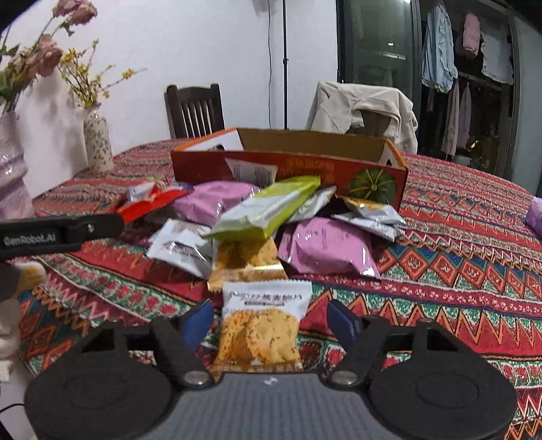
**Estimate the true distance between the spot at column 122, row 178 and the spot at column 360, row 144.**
The distance is about 51.0 centimetres.

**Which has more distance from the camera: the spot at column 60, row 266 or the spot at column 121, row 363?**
That's the spot at column 60, row 266.

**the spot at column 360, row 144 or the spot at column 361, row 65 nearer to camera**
The spot at column 360, row 144, it seems.

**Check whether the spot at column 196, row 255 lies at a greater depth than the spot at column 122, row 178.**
Nope

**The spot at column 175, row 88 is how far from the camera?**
82.7 centimetres, roughly.

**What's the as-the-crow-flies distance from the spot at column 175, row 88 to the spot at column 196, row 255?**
That's roughly 95.6 centimetres.

